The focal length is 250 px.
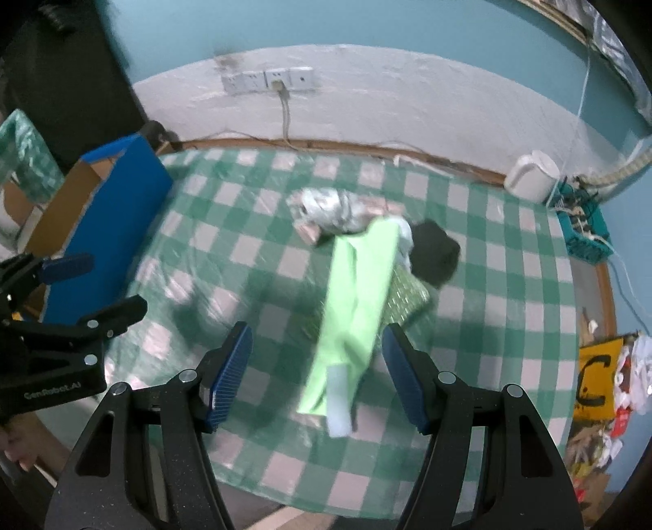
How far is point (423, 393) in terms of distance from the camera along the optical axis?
67 millimetres

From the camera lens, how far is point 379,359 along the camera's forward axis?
223 millimetres

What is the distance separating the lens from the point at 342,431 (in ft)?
0.58

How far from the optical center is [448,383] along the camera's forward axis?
6.9 centimetres

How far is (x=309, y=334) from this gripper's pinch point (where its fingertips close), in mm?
113

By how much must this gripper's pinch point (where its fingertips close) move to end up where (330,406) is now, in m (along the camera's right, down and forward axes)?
(0.012, 0.083, 0.058)

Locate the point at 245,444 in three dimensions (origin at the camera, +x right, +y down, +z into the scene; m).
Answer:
(-0.063, 0.166, 0.181)

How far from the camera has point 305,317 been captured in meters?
0.25

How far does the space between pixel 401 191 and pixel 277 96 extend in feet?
2.24

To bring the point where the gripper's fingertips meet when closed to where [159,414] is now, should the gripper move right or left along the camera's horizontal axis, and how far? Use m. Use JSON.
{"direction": "left", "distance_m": 0.052}

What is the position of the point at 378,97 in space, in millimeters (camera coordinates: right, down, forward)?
(198, -517, 641)

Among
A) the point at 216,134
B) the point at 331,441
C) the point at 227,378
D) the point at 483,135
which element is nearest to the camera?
the point at 227,378

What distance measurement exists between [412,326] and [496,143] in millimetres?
806

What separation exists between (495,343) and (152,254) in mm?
412

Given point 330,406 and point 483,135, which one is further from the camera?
point 483,135

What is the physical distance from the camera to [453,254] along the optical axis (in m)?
0.23

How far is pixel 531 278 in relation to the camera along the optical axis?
22.8cm

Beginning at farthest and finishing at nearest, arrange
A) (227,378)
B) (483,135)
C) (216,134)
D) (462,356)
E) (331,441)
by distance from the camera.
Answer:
(216,134)
(483,135)
(462,356)
(331,441)
(227,378)

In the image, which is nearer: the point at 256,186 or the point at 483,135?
the point at 256,186

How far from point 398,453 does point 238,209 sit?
0.32 meters

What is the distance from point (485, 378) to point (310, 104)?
33.85 inches

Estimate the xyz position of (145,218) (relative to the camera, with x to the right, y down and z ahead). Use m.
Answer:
(-0.248, -0.067, 0.303)

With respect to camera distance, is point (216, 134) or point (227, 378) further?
point (216, 134)

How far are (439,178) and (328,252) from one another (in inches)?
6.95

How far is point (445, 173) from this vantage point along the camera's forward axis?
77.2cm

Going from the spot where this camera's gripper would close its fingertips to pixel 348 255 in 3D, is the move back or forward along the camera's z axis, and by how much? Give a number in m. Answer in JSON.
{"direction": "forward", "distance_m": 0.078}

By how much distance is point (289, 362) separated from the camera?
226 mm
